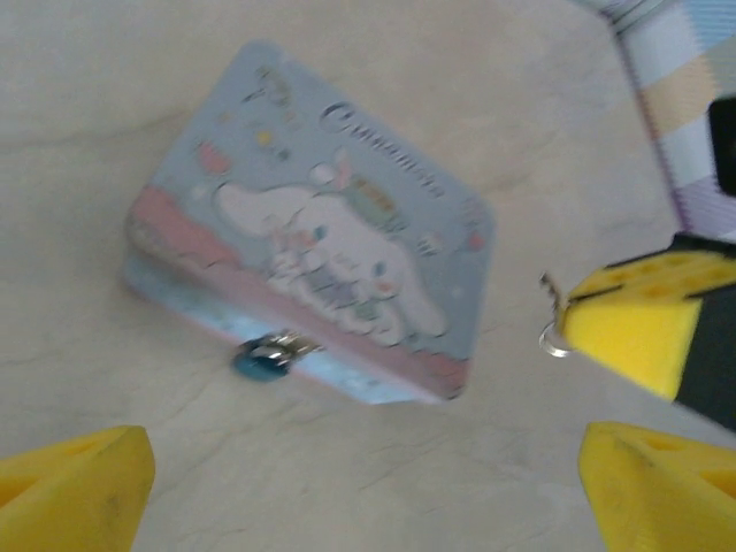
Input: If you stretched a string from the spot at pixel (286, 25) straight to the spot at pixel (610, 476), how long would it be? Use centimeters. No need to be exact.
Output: ~36 cm.
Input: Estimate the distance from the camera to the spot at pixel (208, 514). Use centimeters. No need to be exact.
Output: ~22 cm.
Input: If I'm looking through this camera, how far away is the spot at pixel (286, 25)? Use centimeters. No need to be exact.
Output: ~34 cm.
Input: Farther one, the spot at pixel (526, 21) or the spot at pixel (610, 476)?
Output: The spot at pixel (526, 21).
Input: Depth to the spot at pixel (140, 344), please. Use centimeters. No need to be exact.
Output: ~23 cm.
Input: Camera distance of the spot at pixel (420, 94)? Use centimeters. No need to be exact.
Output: ~40 cm.
